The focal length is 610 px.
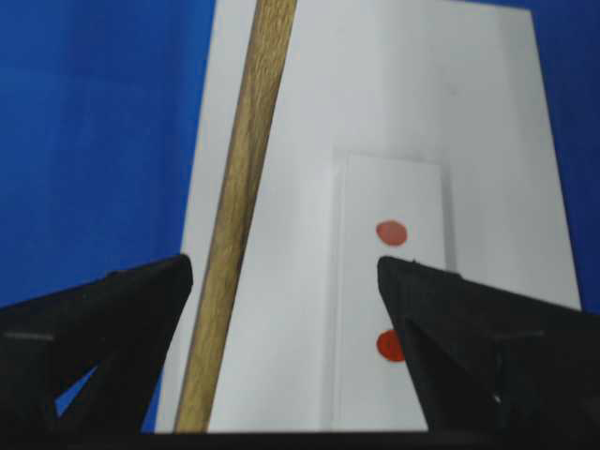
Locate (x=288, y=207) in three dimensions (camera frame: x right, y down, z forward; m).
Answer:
(-0.004, -0.015, 0.347)

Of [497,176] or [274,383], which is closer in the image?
[274,383]

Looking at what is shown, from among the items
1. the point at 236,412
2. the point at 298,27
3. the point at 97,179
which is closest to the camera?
the point at 236,412

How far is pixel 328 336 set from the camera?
31.3 cm

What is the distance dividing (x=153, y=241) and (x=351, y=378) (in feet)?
0.423

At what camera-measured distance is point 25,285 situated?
0.314m

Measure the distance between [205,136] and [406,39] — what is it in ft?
0.512

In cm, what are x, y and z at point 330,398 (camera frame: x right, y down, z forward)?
(1.7, 8.1, 29.8)

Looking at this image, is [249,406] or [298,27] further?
[298,27]

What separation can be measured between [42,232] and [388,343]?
192 mm

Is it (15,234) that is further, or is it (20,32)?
(20,32)

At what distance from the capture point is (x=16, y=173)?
34.2cm

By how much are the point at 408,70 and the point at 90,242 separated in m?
0.227

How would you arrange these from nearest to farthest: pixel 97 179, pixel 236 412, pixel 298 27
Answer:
pixel 236 412, pixel 97 179, pixel 298 27

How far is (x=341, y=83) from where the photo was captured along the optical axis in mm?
391

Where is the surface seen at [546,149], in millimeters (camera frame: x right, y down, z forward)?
(156, -53, 381)

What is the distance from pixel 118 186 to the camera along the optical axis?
13.53 inches

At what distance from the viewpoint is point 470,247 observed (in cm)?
34.5

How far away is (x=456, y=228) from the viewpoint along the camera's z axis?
1.150 ft

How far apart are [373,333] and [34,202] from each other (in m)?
0.197

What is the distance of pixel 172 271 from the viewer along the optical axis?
0.144 meters

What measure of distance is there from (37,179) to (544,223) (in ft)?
0.957

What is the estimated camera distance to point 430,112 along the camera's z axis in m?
0.386
